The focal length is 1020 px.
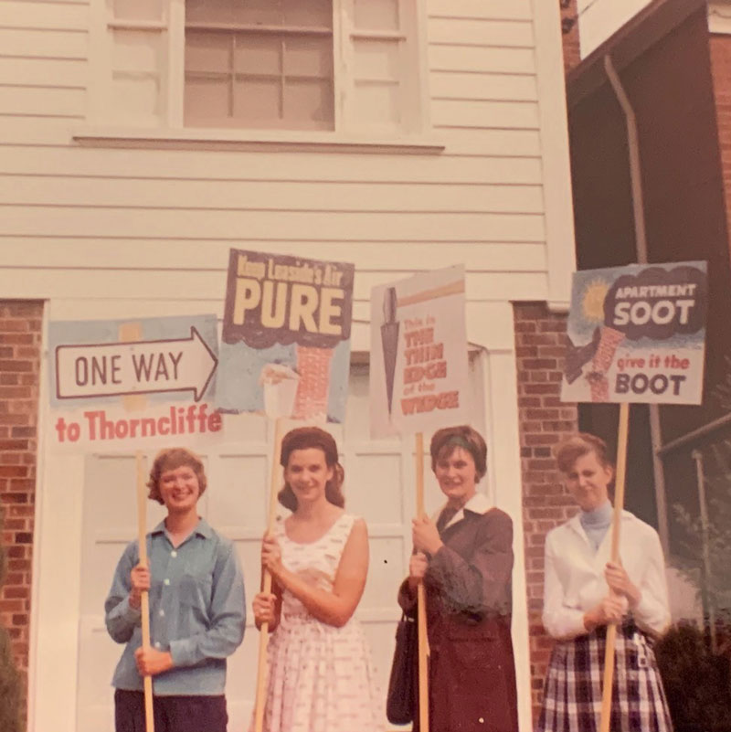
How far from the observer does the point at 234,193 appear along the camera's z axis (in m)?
4.41

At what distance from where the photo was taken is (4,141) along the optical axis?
432 cm

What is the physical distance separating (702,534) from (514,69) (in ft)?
7.23

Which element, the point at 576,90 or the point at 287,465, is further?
the point at 576,90

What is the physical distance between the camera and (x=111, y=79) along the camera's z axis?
4.53 metres

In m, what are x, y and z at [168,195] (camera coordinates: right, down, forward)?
(-0.85, -0.73, 4.38)

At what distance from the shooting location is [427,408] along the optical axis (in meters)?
3.82

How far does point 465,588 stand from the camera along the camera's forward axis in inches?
142

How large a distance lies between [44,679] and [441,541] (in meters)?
1.69

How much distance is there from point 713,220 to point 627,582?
1.88 meters

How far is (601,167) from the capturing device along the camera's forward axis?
16.3ft

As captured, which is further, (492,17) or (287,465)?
(492,17)

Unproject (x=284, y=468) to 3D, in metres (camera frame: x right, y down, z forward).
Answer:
(-0.30, 0.38, 3.82)

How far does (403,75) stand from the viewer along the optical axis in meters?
4.70

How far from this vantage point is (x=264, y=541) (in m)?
3.64

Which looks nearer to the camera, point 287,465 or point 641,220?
point 287,465

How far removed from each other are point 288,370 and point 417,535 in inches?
30.4

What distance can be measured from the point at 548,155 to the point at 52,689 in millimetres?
3079

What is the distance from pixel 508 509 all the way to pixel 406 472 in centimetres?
46

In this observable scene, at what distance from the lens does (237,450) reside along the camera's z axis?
4.35 m

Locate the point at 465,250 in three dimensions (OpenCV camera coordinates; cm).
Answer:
(44, -50, 446)
